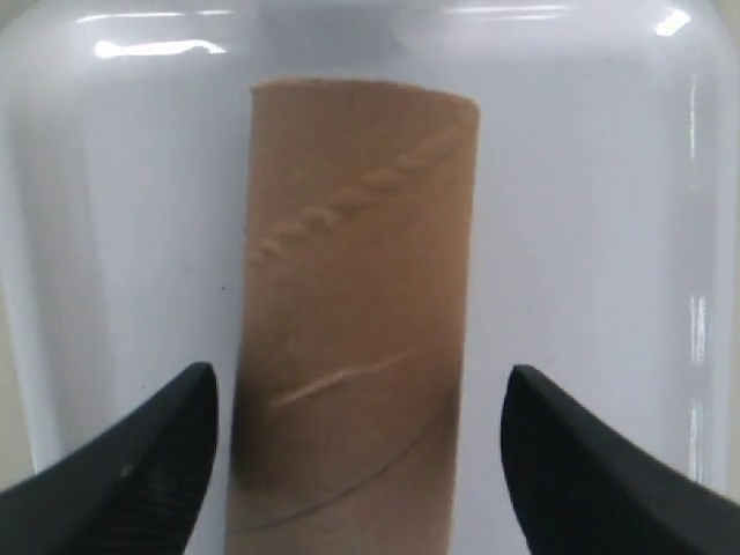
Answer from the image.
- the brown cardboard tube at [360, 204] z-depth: 10 centimeters
